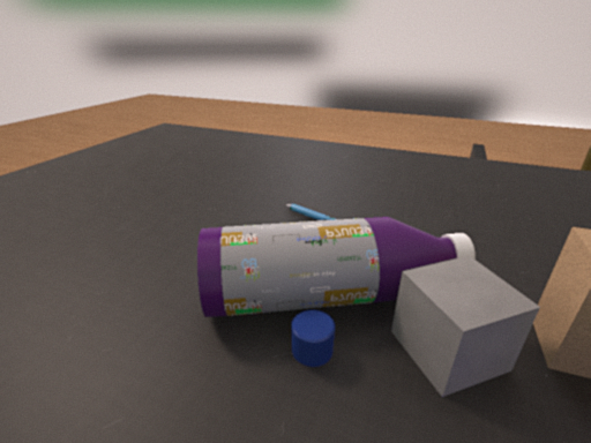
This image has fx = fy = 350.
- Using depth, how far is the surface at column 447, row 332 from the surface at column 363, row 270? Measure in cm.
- 6 cm.
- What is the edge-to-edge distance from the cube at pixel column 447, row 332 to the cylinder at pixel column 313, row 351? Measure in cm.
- 5 cm.
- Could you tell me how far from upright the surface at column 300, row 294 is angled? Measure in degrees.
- 3°.
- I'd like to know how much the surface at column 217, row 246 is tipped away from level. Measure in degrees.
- 22°.
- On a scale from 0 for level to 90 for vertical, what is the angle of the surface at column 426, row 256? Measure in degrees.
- 60°.
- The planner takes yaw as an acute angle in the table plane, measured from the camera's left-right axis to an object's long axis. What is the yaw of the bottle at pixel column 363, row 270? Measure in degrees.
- 7°.
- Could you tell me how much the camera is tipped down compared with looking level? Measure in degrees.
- 29°.
